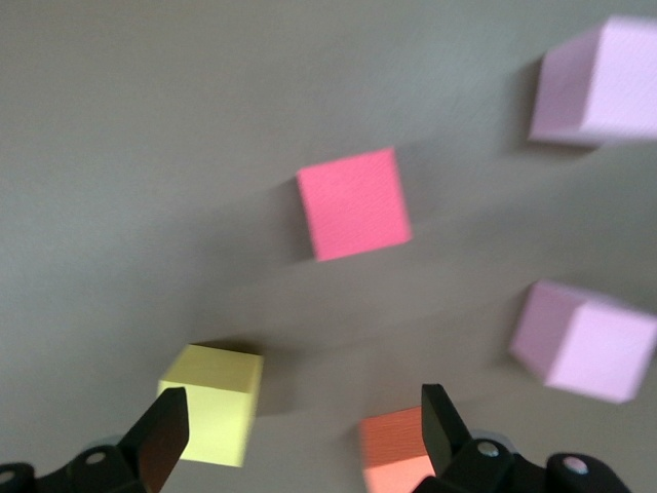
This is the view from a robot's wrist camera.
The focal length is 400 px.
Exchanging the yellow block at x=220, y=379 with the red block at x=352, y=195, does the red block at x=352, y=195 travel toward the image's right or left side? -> Left.
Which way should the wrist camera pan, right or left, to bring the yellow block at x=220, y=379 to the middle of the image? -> Left.
